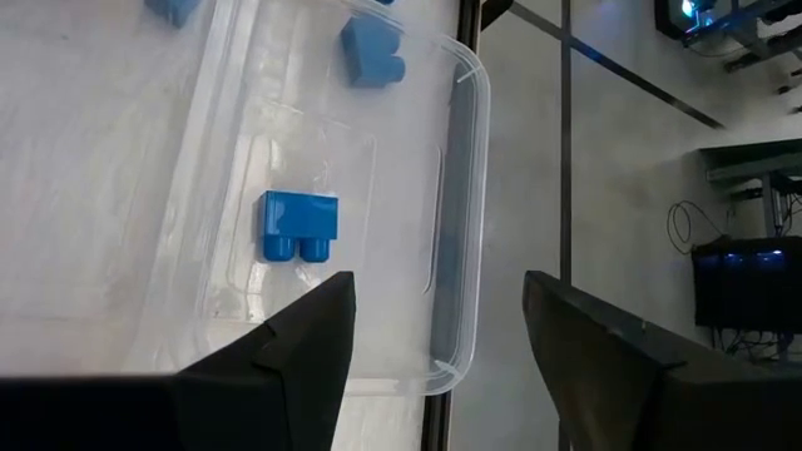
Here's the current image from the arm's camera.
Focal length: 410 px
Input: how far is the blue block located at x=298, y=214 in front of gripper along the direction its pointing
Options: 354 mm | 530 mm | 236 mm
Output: 236 mm
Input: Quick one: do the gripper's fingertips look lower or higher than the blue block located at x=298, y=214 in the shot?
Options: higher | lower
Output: lower
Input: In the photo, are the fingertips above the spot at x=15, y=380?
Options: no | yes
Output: yes
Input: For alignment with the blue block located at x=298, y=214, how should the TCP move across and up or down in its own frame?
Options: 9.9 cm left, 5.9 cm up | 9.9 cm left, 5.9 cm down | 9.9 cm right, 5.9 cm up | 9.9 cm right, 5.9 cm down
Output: 9.9 cm left, 5.9 cm down
